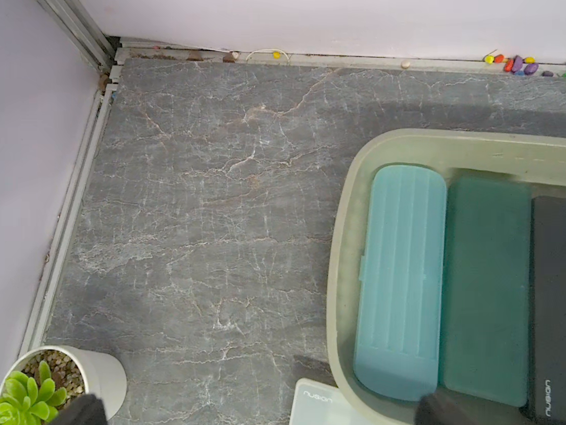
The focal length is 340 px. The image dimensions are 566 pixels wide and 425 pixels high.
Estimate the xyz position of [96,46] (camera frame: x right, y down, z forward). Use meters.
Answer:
(-0.276, -0.228, 0.486)

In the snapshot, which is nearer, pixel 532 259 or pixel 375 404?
pixel 375 404

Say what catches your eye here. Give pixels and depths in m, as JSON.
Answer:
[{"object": "olive-grey storage box", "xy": [342, 212], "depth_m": 0.337}, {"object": "small succulent pot", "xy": [62, 388], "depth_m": 0.277}]

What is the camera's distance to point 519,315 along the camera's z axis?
0.33 meters

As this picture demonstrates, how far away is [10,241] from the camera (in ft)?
1.29

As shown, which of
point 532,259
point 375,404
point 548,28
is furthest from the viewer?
point 548,28

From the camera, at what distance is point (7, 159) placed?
38.3cm

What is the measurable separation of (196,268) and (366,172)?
0.22 metres

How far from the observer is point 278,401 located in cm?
35.3

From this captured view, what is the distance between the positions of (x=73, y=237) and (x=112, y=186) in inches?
3.09

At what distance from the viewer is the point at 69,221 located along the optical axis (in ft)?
1.42

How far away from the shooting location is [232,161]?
43.2 centimetres

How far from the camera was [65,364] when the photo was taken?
0.30m

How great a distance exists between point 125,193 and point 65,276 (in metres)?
0.12

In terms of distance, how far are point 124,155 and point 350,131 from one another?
0.30 metres

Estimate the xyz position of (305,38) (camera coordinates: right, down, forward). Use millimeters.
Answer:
(28, -213, 459)

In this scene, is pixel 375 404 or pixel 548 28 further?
pixel 548 28

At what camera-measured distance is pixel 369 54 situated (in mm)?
472
